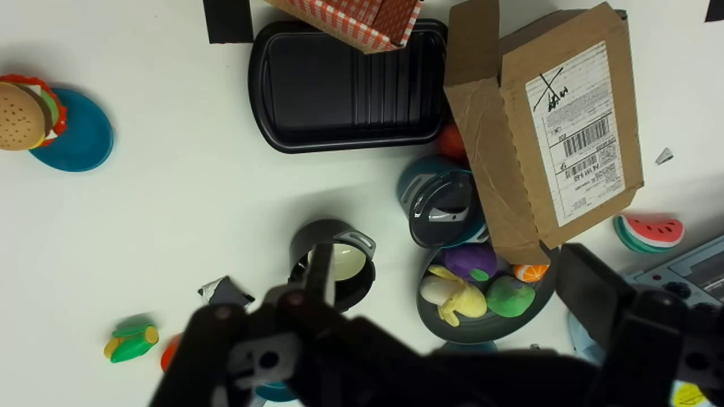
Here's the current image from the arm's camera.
Which border of the image, right or left, is nearer to the cardboard box located at (539, 85)?
A) right
B) left
Answer: A)
Suppose the cardboard box located at (539, 85) and a cup placed at the exact middle of the image trade positions. Which way does the cup travel, left or right?
A) left
B) right
Answer: B)
